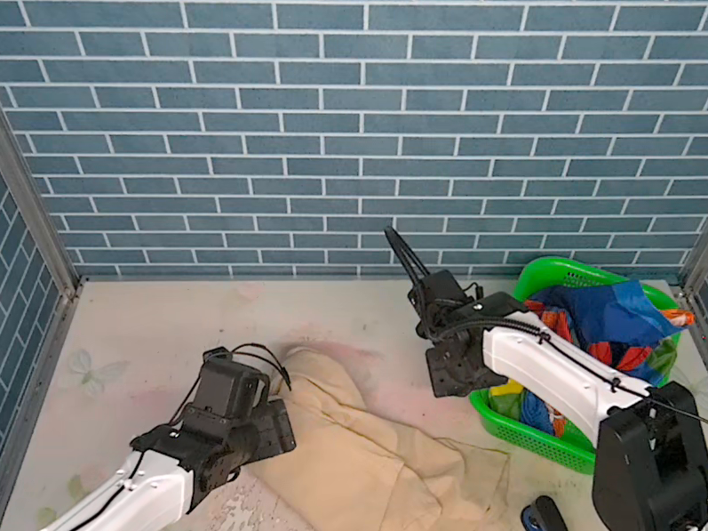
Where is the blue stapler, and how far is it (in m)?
(547, 526), 0.880 m
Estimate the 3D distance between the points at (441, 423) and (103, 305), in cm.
66.1
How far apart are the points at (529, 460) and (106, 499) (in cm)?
65.8
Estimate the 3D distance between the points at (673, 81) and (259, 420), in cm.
79.0
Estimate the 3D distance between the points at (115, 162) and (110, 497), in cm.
71.1
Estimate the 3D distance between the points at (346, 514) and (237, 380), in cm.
31.2
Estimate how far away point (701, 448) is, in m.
0.589
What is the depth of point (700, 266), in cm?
124.5
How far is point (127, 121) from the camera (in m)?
1.027
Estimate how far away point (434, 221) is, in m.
1.180
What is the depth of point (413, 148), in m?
1.057
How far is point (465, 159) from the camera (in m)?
1.085
